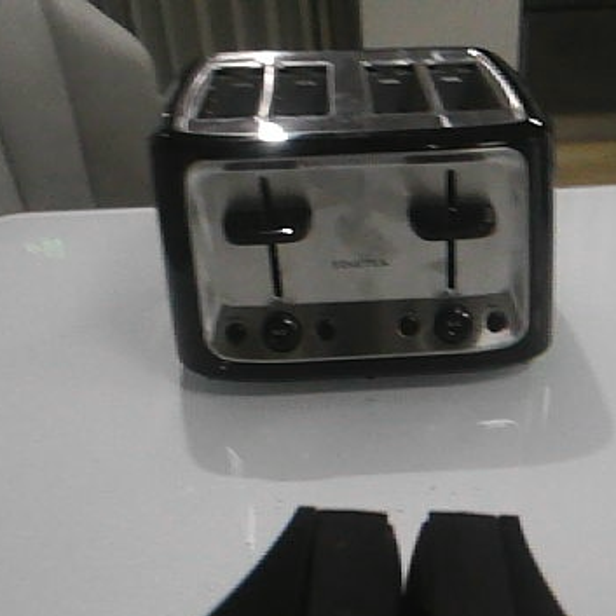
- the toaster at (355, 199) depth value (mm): 534
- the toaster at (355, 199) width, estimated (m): 0.247
